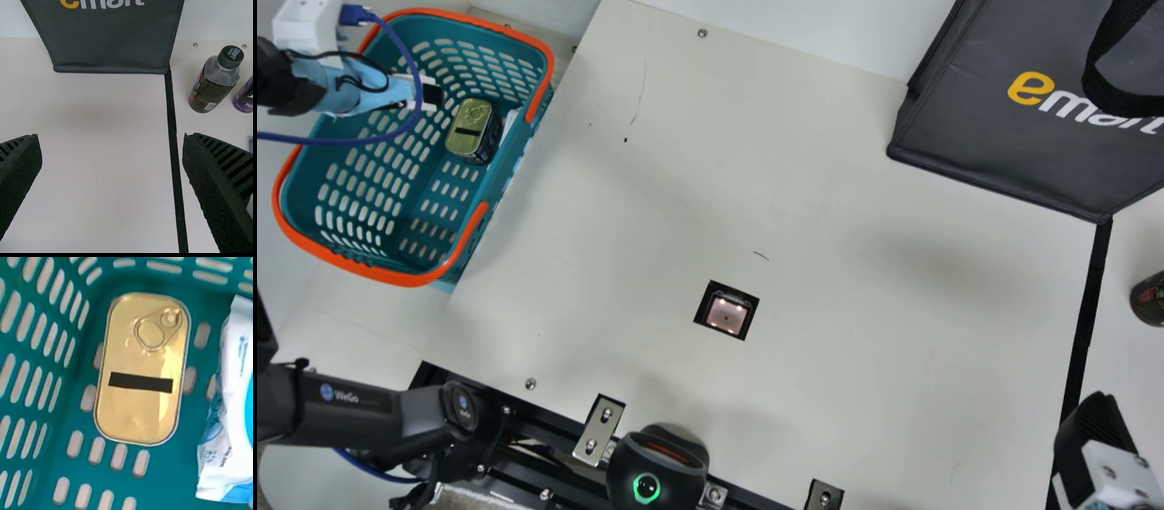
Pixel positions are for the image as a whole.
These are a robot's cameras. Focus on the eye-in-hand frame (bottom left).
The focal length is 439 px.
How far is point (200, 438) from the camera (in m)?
0.320
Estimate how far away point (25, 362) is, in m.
0.255
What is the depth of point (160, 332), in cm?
29.5
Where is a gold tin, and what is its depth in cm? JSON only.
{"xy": [141, 368], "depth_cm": 29.5}
